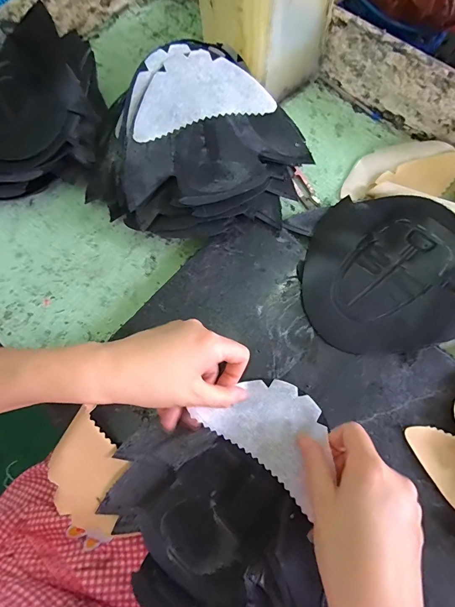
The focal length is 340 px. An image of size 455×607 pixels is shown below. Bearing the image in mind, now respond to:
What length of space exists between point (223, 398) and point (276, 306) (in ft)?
0.360

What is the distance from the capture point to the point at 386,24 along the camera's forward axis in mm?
1179

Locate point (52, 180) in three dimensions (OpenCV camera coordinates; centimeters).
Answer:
(-20.5, -14.4, 39.3)

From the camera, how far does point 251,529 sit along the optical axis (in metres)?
0.269

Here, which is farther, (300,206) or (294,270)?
(300,206)

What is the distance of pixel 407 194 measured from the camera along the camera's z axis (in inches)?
14.73

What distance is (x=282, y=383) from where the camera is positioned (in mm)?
312

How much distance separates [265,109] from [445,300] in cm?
26.9

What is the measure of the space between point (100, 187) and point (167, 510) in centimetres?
33.4

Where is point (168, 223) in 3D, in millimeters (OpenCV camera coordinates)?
(-62, -83, 353)

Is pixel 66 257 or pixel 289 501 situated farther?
pixel 66 257

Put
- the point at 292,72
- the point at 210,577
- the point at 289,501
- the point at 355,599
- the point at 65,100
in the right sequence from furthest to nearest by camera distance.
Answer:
the point at 292,72 > the point at 65,100 > the point at 289,501 > the point at 210,577 > the point at 355,599

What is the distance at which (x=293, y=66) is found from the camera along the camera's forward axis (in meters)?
0.422

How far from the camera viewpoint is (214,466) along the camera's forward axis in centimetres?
28.9

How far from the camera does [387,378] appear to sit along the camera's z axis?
317 millimetres

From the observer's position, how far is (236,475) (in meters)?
0.287

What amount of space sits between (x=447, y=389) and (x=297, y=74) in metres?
0.412

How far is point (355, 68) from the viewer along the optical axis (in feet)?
1.378

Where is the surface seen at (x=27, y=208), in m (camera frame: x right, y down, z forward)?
(-0.246, -0.117, 0.414)

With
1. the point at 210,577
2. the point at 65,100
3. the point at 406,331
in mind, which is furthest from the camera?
the point at 65,100

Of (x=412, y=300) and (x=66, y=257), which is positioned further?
(x=66, y=257)

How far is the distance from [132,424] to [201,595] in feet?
0.452

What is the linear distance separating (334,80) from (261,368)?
0.402 m
